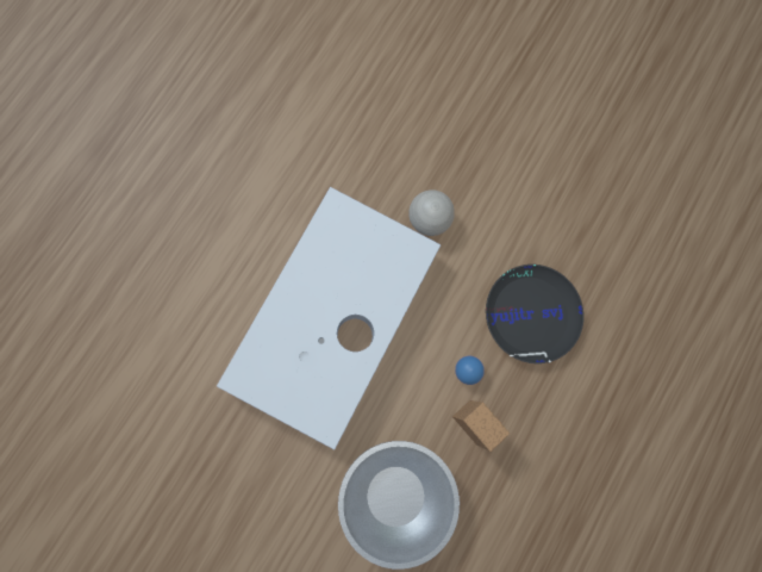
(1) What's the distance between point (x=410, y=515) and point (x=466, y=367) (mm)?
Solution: 140
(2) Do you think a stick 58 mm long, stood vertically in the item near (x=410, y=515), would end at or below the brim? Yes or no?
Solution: no
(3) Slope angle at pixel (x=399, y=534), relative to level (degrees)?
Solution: 32
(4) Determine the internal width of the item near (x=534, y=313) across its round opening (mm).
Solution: 91
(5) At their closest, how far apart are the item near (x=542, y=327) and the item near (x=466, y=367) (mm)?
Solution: 22
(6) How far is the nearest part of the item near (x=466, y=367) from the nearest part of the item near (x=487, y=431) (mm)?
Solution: 14
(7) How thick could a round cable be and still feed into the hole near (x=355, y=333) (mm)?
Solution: 33
